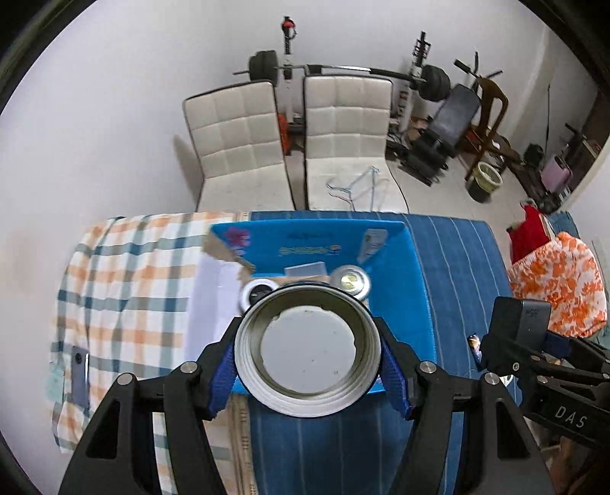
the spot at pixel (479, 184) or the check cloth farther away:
The spot at pixel (479, 184)
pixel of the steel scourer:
Steel scourer not visible
